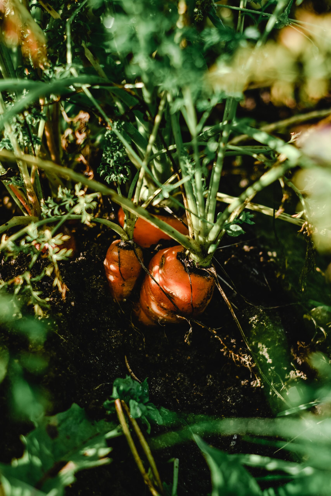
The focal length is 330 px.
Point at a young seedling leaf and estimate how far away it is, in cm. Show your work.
Location: (135, 400)
Endpoints: (114, 381), (161, 424)
Span in the image = sqrt((161 - 114)^2 + (424 - 381)^2) = 64 px
True span ≈ 4.2 cm
Distance from the camera = focal length * true span / span in the image = 330 * 4.2 / 64 = 21.7 cm
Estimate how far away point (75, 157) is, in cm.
29.9
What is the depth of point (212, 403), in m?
0.253
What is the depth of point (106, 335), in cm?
25.1
